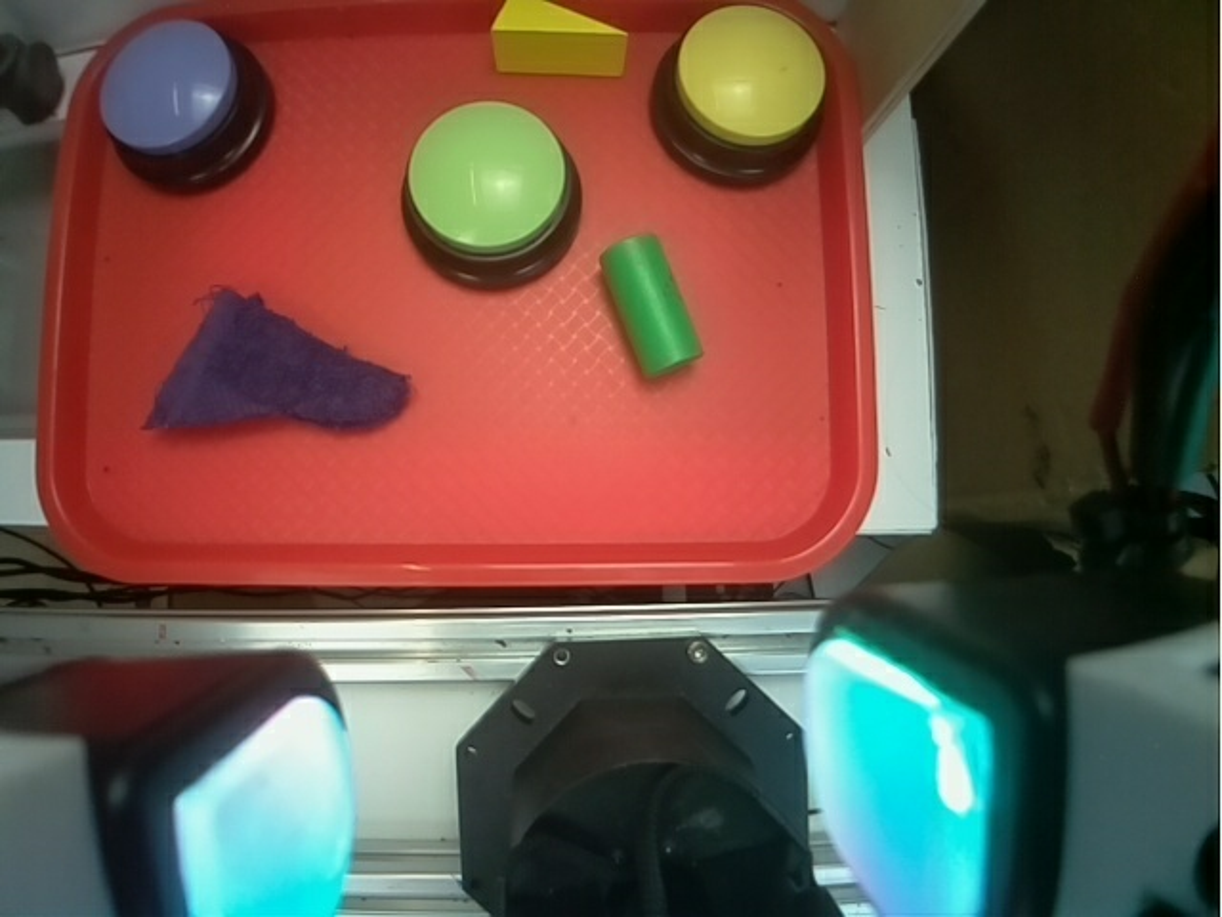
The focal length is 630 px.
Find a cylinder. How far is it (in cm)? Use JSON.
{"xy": [652, 302], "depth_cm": 28.1}
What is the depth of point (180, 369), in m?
0.291
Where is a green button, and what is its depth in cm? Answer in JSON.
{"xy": [489, 186], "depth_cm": 27.5}
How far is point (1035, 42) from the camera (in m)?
0.270
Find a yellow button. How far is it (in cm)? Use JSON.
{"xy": [751, 86], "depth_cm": 28.0}
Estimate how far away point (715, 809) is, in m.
0.200
